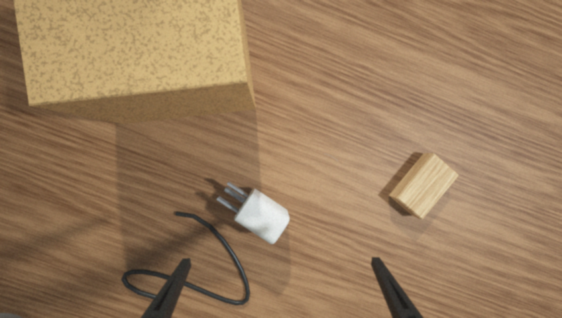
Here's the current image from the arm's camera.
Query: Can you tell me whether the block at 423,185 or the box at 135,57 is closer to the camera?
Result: the box
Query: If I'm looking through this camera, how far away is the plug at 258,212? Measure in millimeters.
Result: approx. 173 millimeters
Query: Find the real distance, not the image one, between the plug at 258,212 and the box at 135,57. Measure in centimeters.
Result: approx. 11.0 centimeters
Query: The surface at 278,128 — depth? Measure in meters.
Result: approx. 0.206 meters
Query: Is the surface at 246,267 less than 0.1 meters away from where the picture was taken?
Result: no
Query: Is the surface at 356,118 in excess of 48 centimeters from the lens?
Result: no
